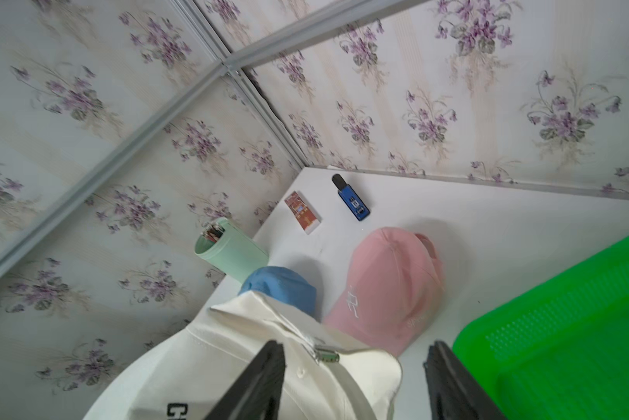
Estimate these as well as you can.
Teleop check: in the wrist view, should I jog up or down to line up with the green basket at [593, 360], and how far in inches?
down by 8.7
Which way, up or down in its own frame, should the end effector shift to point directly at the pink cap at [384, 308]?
down
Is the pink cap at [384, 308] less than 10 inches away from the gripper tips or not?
no
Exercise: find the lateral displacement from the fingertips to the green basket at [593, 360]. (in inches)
right by 12.1
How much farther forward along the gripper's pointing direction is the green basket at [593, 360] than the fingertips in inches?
6.0
